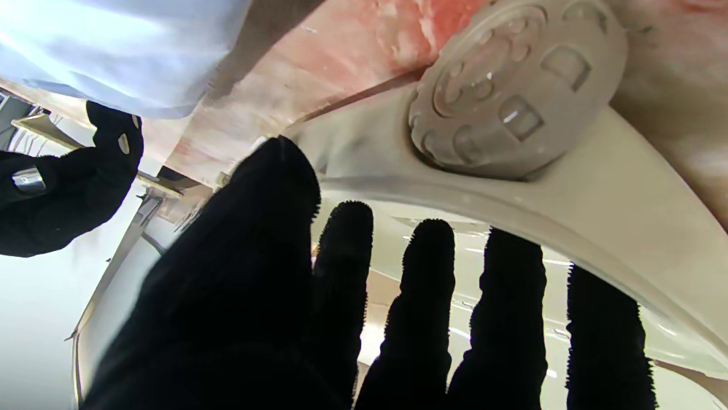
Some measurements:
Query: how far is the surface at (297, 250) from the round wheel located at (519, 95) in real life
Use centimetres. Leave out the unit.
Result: 5.9
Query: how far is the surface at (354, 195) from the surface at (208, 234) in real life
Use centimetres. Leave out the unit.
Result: 6.2
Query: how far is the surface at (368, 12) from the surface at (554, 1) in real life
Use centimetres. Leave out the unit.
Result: 7.5
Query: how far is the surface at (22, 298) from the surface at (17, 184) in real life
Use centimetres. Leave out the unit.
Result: 363.7
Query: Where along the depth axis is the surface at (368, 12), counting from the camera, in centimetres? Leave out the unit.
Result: 14.9
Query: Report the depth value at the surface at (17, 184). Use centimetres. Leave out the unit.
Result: 21.3
